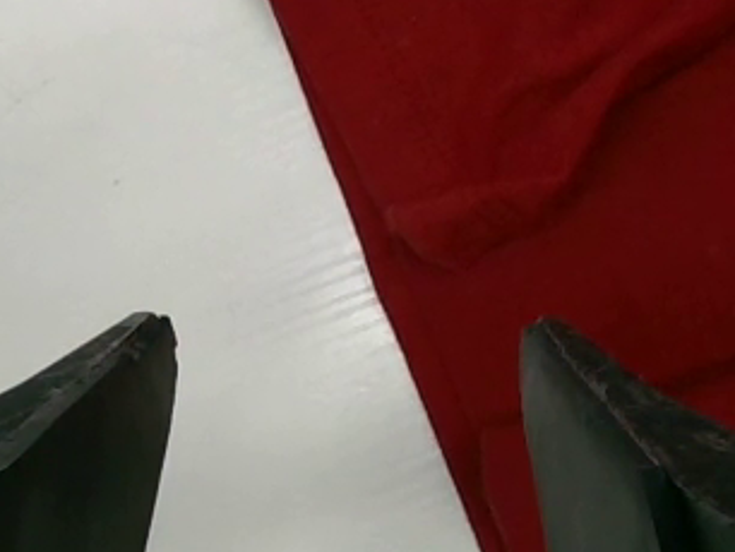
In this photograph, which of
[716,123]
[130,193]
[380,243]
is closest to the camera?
[716,123]

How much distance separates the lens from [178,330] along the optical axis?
264 mm

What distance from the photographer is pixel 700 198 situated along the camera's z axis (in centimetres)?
22.4

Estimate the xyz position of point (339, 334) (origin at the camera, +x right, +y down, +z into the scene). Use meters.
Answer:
(-0.007, 0.015, 0.251)

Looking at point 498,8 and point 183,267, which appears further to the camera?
point 183,267

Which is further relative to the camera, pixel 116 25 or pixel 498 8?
pixel 116 25

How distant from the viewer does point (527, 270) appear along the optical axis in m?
0.23

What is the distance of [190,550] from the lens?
0.26 metres

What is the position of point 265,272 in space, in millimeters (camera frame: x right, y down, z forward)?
(-28, -1, 257)

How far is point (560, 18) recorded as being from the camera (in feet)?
0.74

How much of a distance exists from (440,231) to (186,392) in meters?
0.09

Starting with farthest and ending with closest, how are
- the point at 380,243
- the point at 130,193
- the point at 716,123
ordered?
1. the point at 130,193
2. the point at 380,243
3. the point at 716,123

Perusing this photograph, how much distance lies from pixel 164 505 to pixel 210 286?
0.06 meters

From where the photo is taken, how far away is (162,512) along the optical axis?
26.6cm

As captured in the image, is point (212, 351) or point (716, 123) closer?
point (716, 123)

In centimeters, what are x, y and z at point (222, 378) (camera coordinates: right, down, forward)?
(-4.0, 2.8, 26.1)

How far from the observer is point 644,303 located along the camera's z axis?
22.8cm

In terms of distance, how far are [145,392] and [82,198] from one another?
0.474ft

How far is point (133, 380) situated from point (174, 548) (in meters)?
0.14

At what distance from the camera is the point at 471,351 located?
23.9 centimetres

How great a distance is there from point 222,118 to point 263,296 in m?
0.05

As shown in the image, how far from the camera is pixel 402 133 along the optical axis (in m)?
0.24

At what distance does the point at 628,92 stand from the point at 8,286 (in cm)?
18.4
